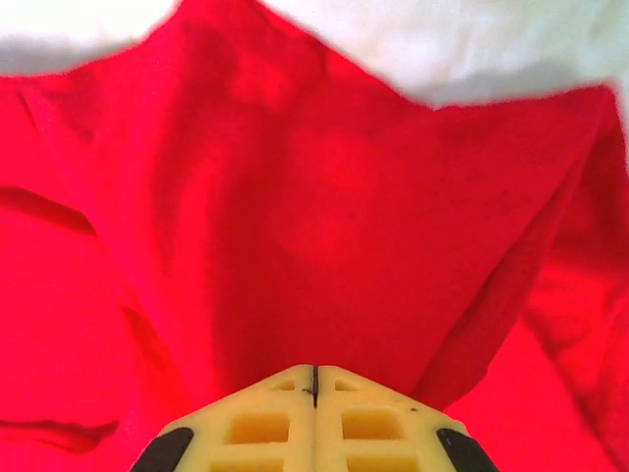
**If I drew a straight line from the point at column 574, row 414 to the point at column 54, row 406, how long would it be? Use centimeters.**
23.9 cm

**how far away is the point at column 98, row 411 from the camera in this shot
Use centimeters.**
19.1 cm

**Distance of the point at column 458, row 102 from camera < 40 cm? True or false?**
true

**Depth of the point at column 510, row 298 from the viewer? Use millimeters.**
145 mm

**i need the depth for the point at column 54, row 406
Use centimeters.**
19.7 cm

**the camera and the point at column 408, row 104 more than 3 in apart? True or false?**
true

